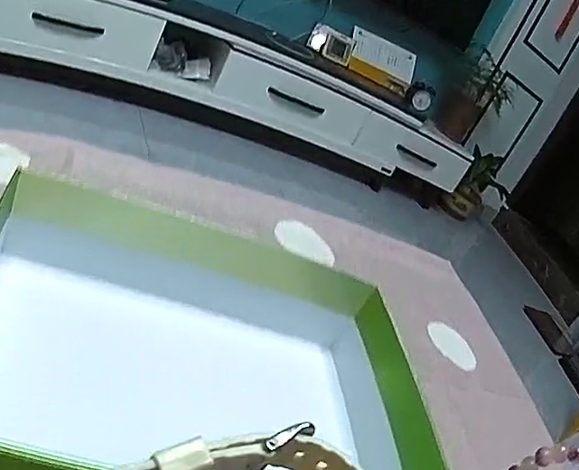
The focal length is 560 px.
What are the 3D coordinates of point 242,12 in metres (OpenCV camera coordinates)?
(-0.135, -0.890, 2.089)

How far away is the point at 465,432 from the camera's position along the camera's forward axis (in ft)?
1.56

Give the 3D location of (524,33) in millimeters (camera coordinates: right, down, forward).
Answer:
(1192, -1015, 2433)

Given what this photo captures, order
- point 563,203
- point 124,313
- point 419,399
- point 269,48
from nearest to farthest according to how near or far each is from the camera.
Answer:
point 419,399 → point 124,313 → point 269,48 → point 563,203

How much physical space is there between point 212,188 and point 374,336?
260 mm

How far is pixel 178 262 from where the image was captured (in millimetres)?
381

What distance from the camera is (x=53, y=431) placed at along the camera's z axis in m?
0.26

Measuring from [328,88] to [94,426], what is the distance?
1.89 meters

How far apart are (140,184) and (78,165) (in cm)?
6.3

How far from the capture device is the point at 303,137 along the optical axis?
212.2cm

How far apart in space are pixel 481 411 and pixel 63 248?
42.2cm

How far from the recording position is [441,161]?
2390mm

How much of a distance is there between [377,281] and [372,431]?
0.27m

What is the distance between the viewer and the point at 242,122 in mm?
2051

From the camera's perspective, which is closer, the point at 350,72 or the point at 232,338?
the point at 232,338

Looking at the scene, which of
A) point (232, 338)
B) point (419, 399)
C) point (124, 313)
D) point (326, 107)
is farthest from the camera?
point (326, 107)

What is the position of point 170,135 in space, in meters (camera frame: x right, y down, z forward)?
(-0.381, -0.337, 1.810)

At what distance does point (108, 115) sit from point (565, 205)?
8.395ft

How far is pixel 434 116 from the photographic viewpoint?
250.9 cm

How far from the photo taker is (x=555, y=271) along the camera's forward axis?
2.69 m

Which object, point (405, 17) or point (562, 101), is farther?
point (562, 101)

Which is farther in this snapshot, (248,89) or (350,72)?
(350,72)

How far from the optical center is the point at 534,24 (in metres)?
2.42
